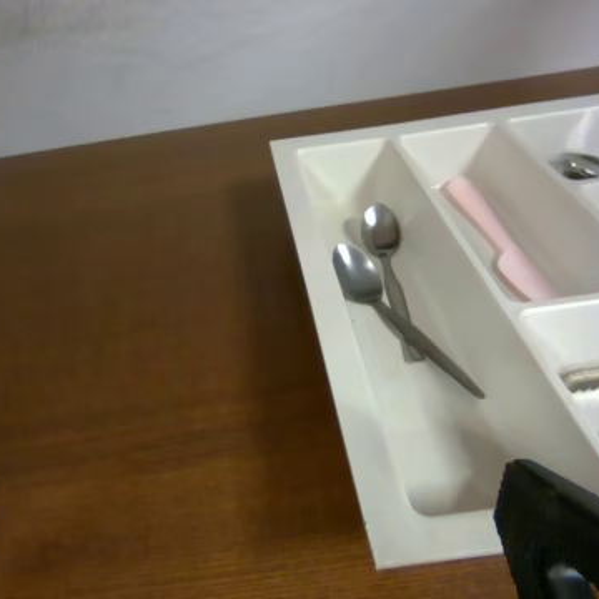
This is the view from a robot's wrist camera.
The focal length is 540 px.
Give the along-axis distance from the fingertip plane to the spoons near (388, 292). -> 0.244 m
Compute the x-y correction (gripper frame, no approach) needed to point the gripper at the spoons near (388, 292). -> Right by 0.092 m; down by 0.076 m
